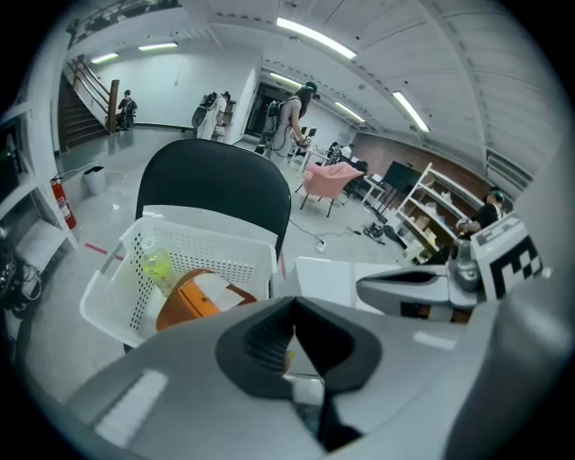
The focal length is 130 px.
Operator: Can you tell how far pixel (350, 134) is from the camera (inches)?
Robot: 196 in
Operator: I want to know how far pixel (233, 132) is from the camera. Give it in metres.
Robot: 3.09 m
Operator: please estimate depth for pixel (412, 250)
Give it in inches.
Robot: 86 in
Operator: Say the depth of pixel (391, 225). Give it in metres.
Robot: 3.30 m
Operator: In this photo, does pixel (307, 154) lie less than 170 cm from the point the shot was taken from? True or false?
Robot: false
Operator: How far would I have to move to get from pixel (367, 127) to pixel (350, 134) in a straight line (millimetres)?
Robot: 773 mm
